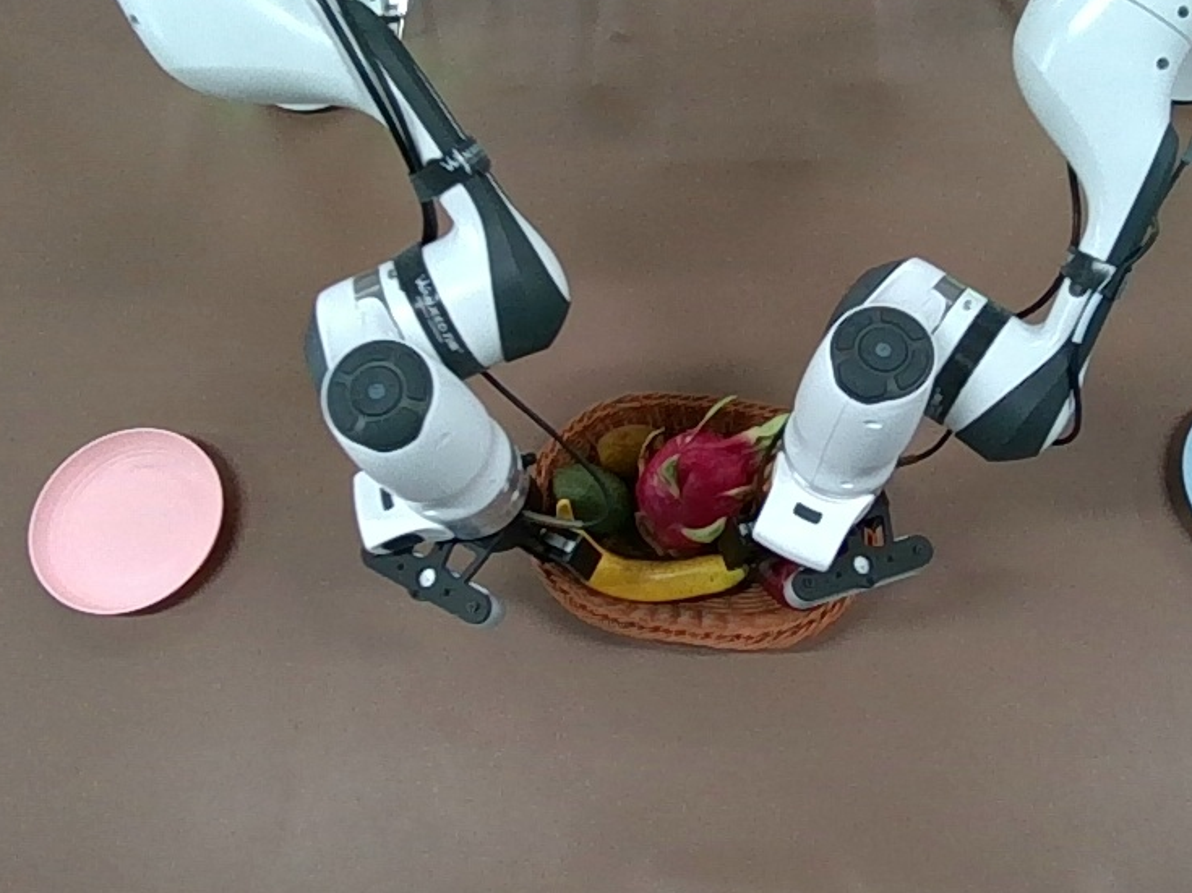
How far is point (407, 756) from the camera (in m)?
1.032
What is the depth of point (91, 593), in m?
1.084
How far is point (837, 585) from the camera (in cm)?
82.0
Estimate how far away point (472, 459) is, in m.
0.702
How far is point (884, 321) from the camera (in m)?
0.701
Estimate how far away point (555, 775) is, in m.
1.020
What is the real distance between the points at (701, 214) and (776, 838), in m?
0.680
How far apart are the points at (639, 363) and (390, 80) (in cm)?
52.8
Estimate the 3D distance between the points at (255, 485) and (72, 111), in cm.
56.6
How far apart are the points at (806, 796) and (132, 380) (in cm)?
85.0
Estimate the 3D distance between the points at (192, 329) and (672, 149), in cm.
57.8
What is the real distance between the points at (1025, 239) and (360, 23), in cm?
79.1
